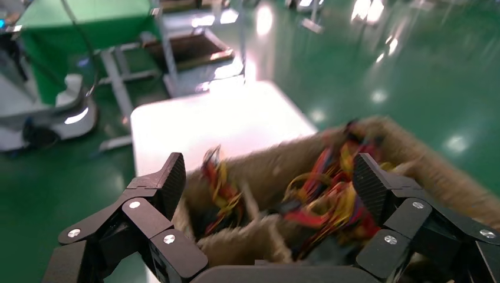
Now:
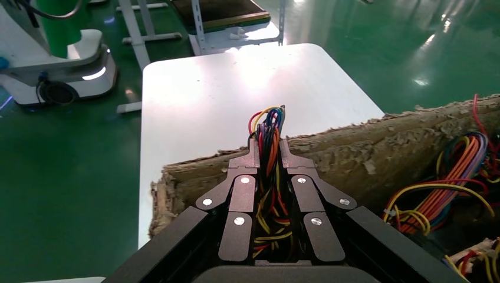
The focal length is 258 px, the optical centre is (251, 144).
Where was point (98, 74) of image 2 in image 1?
[80, 116]
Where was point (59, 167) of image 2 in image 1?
[48, 207]
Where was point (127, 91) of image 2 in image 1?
[107, 128]
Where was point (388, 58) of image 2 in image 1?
[341, 82]
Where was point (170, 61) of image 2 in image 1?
[153, 106]
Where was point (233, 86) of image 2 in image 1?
[206, 123]
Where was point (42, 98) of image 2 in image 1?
[26, 143]
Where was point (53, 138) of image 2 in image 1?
[39, 179]
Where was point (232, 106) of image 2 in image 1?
[206, 140]
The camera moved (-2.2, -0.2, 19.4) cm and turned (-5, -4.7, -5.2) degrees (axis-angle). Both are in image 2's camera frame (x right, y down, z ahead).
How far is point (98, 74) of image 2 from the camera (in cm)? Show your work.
Same point in image 1: (80, 116)
Lens distortion: small
With the camera's turn undone = (80, 116) rotated by (5, 4.7, 5.2) degrees = (111, 81)
Disparity in x = 111 − 98 = 13 px
Pixels from centre = 111 − 251 = -140 px
Depth = (focal length × move right − pixels from centre × move ahead) / disparity = (258 × (-2.2) − (-140) × 19.4) / 13 = (-567.6 − (-2716)) / 13 = 2148.4 / 13 = 165.3 cm
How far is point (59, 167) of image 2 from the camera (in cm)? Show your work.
Same point in image 1: (48, 207)
Lens distortion: small
With the camera's turn undone = (48, 207) rotated by (5, 4.7, 5.2) degrees = (79, 164)
Disparity in x = 79 − 59 = 20 px
Pixels from centre = 79 − 251 = -172 px
Depth = (focal length × move right − pixels from centre × move ahead) / disparity = (258 × (-2.2) − (-172) × 19.4) / 20 = (-567.6 − (-3336.8)) / 20 = 2769.2 / 20 = 138.5 cm
